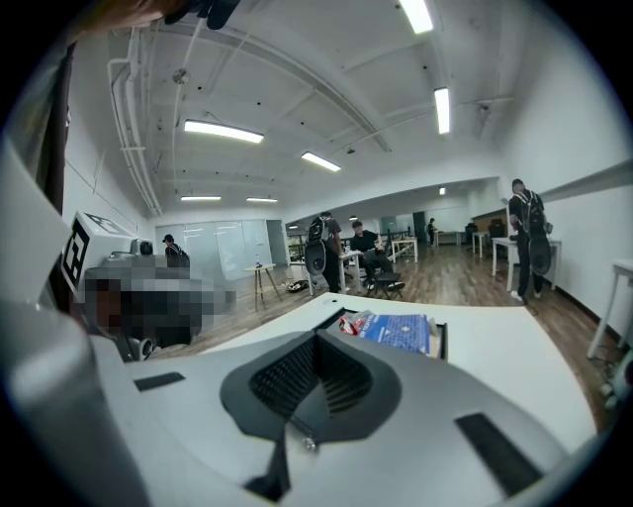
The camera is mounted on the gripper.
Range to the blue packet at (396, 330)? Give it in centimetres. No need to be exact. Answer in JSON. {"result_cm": 23}
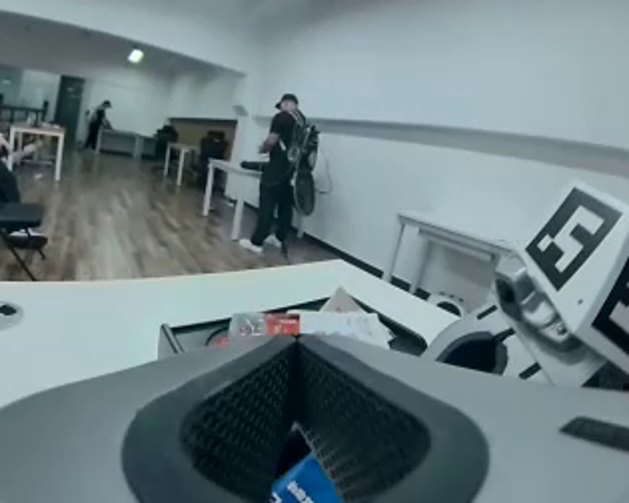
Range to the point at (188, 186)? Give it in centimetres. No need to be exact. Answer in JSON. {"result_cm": 501}
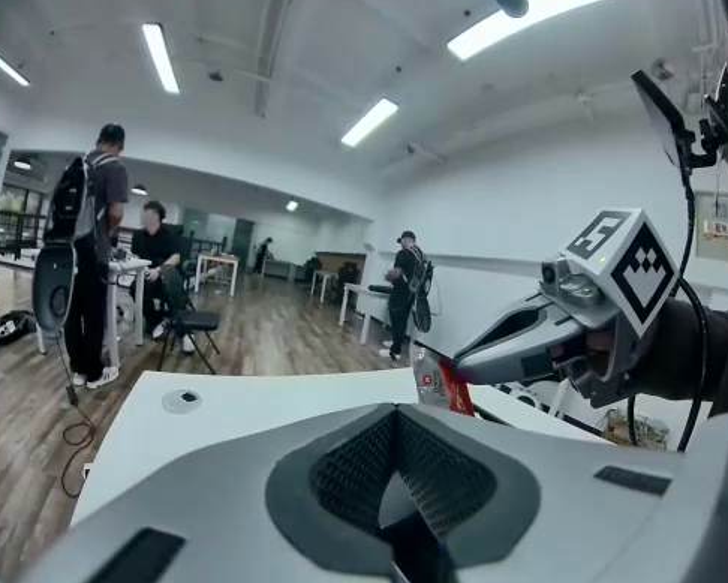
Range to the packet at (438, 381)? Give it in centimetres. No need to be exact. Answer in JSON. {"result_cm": 17}
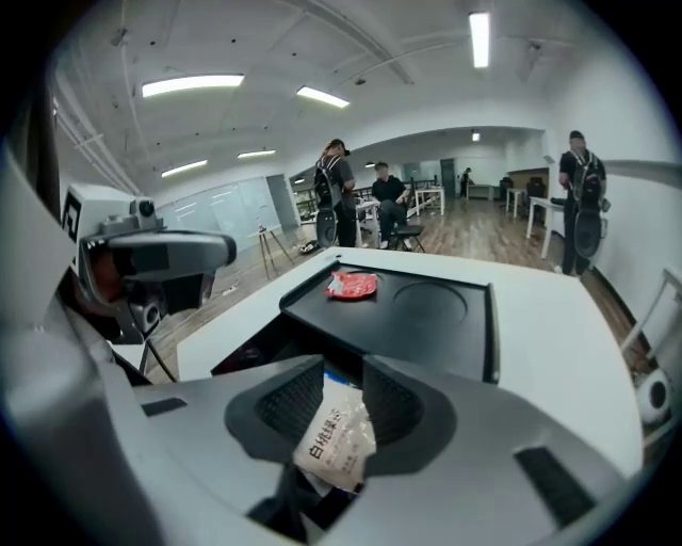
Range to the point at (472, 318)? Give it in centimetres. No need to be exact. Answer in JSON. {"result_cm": 13}
